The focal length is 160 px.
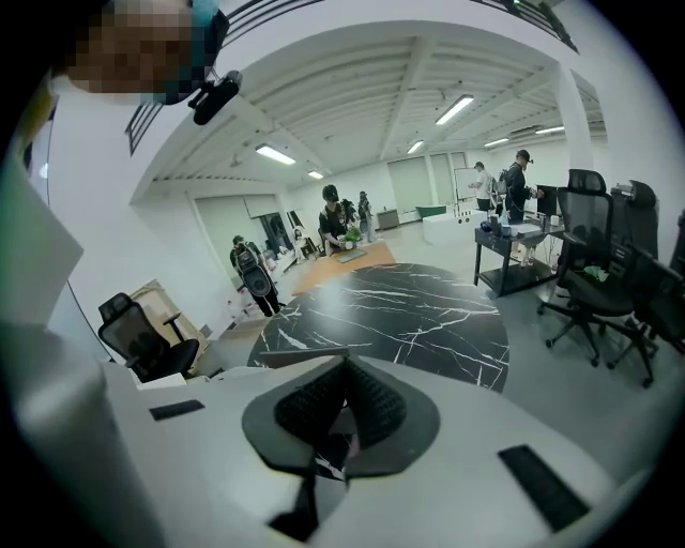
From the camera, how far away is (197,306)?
212.6cm

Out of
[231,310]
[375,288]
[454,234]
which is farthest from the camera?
[454,234]

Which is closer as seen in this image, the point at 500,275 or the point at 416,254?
the point at 500,275

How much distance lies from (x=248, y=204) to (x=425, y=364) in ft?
16.05

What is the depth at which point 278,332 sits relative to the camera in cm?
57.7

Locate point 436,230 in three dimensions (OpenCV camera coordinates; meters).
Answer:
(1.987, -1.007, 3.358)

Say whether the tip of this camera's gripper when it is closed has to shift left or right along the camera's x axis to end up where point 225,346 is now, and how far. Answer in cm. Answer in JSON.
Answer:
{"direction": "left", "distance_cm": 186.5}

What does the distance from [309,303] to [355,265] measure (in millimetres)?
994

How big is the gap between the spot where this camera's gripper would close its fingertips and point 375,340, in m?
0.35

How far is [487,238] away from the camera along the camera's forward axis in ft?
4.15

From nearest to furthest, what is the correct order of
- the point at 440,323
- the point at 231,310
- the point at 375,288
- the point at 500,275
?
the point at 440,323 → the point at 375,288 → the point at 500,275 → the point at 231,310

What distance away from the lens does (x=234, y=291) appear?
298.7 centimetres

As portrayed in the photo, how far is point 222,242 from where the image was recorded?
114.93 inches

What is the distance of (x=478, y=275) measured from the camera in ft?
5.15

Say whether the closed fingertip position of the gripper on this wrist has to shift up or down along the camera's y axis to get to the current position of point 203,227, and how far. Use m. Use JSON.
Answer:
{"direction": "up", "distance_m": 0.959}

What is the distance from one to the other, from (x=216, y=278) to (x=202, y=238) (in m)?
0.82

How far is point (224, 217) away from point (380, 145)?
4.38 m

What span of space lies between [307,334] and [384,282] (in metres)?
0.38

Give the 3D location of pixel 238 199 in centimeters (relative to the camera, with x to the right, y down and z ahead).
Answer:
(-277.5, -191.1, 344.9)

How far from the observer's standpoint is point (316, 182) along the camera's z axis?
512.6cm

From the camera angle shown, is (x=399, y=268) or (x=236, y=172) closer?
(x=399, y=268)

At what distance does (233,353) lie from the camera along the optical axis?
1836mm

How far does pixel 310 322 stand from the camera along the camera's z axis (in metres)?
0.58

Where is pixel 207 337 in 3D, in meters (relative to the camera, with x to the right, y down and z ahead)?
(-2.362, 1.049, 2.133)

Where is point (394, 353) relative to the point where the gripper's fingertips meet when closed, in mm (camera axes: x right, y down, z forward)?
(121, 140, 265)

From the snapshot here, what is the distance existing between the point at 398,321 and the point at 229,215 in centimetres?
424.5

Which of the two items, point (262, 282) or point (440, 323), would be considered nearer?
point (440, 323)
